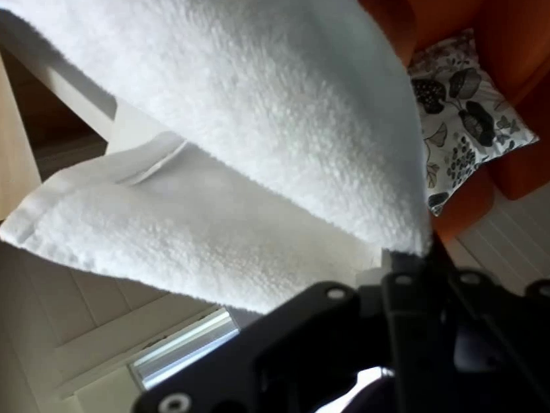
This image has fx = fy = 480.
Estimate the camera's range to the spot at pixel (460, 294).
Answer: That's 118 millimetres.
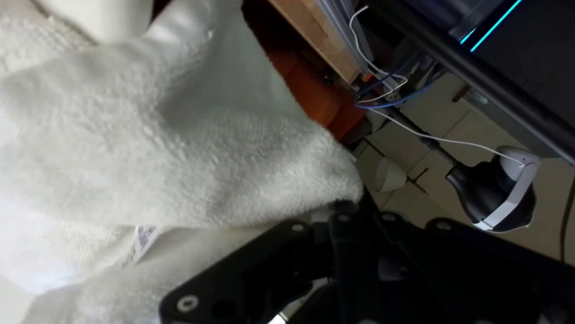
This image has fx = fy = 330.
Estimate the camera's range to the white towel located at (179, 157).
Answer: That's 134 millimetres.
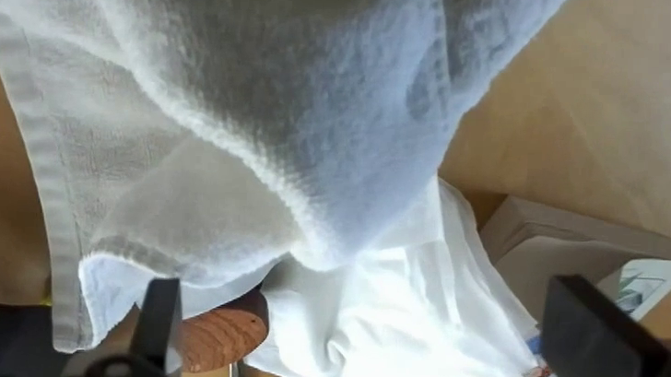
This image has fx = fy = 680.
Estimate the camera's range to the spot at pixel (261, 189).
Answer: That's 196 millimetres.
